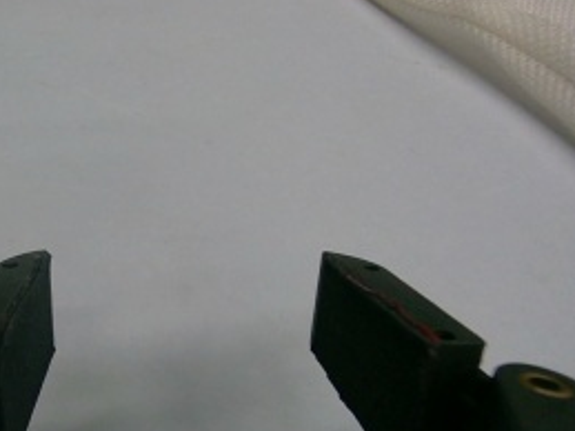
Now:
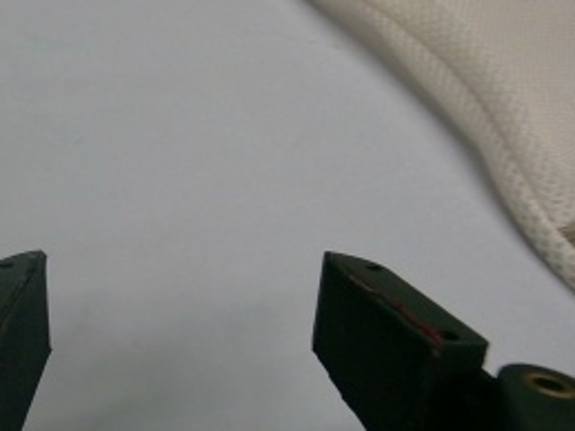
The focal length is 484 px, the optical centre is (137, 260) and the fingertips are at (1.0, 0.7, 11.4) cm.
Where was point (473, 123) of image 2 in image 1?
out of view
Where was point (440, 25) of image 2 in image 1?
[557, 42]
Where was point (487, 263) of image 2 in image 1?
out of view
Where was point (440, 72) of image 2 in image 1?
[559, 86]
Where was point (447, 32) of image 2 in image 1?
[565, 48]
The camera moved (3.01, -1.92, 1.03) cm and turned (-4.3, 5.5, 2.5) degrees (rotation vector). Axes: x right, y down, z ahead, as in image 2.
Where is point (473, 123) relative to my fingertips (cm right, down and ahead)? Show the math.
Same point in image 1: out of view, so can't triangulate
Depth by eye ≈ 22.0 cm
Right of the camera ≈ 15.5 cm
Down from the camera ≈ -6.3 cm
From the fingertips = (right, down, depth) − fingertips = (15.5, -6.3, 22.0) − (1.0, 0.7, 11.4) = (14.5, -7.0, 10.6) cm
If I closed now, would that point be between the fingertips? no
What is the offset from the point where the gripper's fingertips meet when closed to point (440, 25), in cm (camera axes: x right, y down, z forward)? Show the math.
Same point in image 1: (557, 42)
Lens distortion: small
Corrected for the turn = (557, 42) rotated by (4.3, -5.5, -2.5) degrees = (485, -2)
Disparity in x = 485 − 440 = 45 px
Pixels from centre = 485 − 137 = 348 px
Depth = (focal length × move right − pixels from centre × move ahead) / disparity = (484 × 3.01 − 348 × 1.03) / 45 = (1456.84 − 358.44) / 45 = 1098.4 / 45 = 24.4 cm
Right of the camera ≈ 15.5 cm
Down from the camera ≈ -12.0 cm
From the fingertips = (right, down, depth) − fingertips = (15.5, -12.0, 24.4) − (1.0, 0.7, 11.4) = (14.5, -12.7, 13.0) cm
If I closed now, would that point be between the fingertips? no
